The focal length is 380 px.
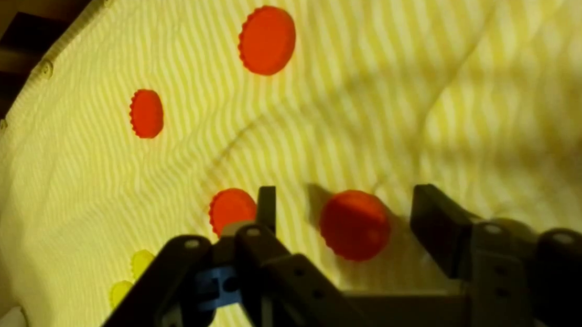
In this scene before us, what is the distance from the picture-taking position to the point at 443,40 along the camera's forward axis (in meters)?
0.14

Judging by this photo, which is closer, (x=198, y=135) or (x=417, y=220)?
(x=417, y=220)

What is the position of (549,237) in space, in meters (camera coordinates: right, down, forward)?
(0.078, 0.022, 0.120)

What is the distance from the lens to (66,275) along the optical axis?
1.128 feet

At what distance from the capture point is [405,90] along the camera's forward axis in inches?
5.98

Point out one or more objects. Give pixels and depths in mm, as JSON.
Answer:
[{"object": "orange-red disc", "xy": [355, 225], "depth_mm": 170}]

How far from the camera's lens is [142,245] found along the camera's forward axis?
27.0 centimetres

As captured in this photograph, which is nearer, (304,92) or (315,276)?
(315,276)

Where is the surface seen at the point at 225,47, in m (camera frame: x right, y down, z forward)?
(-0.036, -0.063, 0.207)

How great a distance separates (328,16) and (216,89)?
0.252 feet

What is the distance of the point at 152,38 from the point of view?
0.24 meters

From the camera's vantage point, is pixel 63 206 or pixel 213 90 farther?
pixel 63 206

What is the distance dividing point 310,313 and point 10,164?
427 mm

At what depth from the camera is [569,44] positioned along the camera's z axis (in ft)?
0.39

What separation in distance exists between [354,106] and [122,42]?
18.7 centimetres

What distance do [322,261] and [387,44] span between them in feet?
0.33

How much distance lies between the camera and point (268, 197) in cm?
14.9

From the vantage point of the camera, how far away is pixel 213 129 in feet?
0.71
